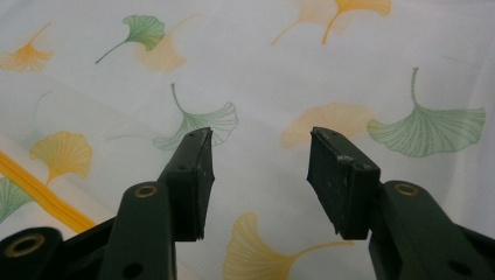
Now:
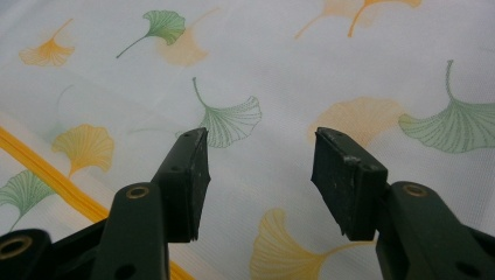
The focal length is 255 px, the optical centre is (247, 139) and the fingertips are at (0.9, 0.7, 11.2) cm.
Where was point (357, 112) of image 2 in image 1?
[329, 118]
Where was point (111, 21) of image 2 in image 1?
[90, 26]
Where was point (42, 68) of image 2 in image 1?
[20, 73]
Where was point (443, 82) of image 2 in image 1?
[408, 88]
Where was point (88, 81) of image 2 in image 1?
[66, 86]
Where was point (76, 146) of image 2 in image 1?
[54, 153]
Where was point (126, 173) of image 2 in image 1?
[104, 180]
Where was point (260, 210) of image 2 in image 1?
[234, 214]
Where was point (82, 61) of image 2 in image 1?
[60, 66]
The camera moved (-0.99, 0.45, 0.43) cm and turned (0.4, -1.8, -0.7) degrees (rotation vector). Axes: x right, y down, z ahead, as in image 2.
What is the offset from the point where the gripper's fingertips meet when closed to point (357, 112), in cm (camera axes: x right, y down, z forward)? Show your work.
Match in image 1: (329, 118)
Lens distortion: small
Corrected for the turn = (329, 118) rotated by (-0.4, 1.8, 0.7) degrees = (338, 121)
Disparity in x = 338 - 357 = -19 px
Pixels from centre = 338 - 247 = 91 px
Depth = (focal length * move right - pixels from centre * move ahead) / disparity = (255 * (-0.99) - 91 * 0.43) / (-19) = (-252.45 - 39.13) / (-19) = -291.58 / (-19) = 15.3 cm
Right of the camera = (x - centre x) * depth / focal length = (357 - 247) * 15.3 / 255 = 6.6 cm
Down from the camera = (y - centre y) * depth / focal length = (112 - 139) * 15.3 / 255 = -1.6 cm
Offset = (right, down, depth) - fingertips = (6.6, -1.6, 15.3) - (0.9, 0.7, 11.2) = (5.7, -2.3, 4.1) cm
Between the fingers? no
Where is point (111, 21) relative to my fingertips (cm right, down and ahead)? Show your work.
Match in image 1: (90, 26)
Lens distortion: small
Corrected for the turn = (90, 26) rotated by (-0.4, 1.8, 0.7) degrees = (103, 28)
Disparity in x = 103 - 111 = -8 px, too small to triangulate
Estimated depth ≈ 23.2 cm
Right of the camera ≈ -12.5 cm
Down from the camera ≈ -10.9 cm
Offset = (right, down, depth) - fingertips = (-12.5, -10.9, 23.2) - (0.9, 0.7, 11.2) = (-13.4, -11.6, 12.0) cm
Between the fingers? no
